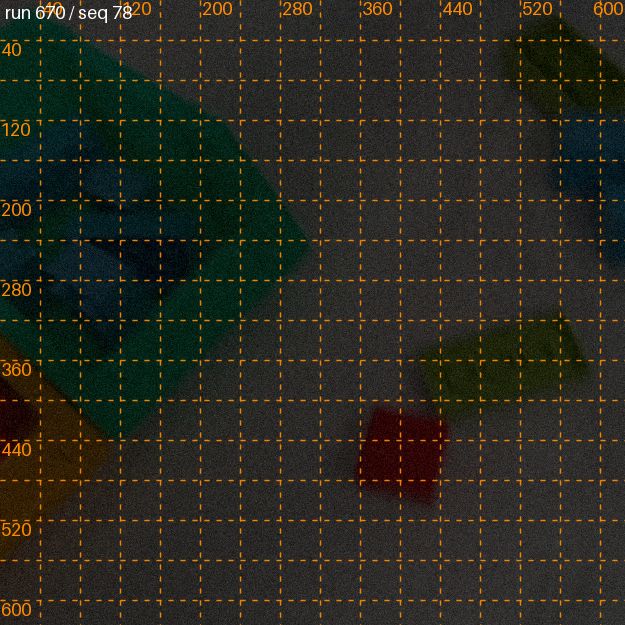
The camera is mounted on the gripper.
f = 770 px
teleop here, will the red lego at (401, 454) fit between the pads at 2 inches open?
Yes
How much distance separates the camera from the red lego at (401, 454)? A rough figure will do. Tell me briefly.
In this image, the depth of the red lego at (401, 454) is roughly 12 inches.
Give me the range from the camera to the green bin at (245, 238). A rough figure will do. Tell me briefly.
Measured from the camera, the green bin at (245, 238) is 13 inches away.
